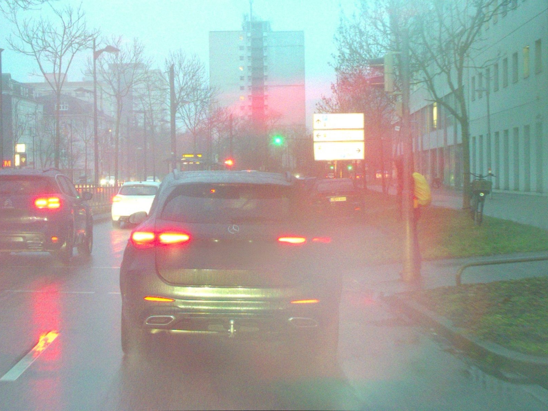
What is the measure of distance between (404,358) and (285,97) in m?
55.4

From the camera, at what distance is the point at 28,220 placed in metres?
19.0

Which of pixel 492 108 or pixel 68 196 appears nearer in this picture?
pixel 68 196

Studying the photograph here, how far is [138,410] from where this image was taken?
877 cm

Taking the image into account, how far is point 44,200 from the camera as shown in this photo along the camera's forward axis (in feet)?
62.7

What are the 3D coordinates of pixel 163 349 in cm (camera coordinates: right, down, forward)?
(-84, 109, 888)

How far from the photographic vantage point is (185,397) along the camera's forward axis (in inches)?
352

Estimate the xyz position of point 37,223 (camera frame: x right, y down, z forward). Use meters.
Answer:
(-3.89, 0.30, 19.22)

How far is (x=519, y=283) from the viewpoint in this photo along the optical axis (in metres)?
14.4

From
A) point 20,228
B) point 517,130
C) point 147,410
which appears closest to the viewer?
point 147,410

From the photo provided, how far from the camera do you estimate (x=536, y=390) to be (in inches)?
350

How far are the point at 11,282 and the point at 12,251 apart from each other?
508 millimetres

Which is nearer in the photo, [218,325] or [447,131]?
[218,325]

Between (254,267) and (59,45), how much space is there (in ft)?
107

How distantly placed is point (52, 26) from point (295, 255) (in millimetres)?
32732

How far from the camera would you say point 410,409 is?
28.0 feet

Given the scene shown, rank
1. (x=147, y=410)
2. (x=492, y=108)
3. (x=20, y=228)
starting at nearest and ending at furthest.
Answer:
(x=147, y=410), (x=20, y=228), (x=492, y=108)

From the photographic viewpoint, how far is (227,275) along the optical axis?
354 inches

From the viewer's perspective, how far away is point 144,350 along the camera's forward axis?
29.3 ft

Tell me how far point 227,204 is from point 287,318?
98 centimetres

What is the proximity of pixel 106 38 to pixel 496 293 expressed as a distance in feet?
88.8

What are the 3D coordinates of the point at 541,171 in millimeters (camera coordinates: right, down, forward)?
(12081, -1513, 53243)

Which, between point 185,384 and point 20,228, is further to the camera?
point 20,228
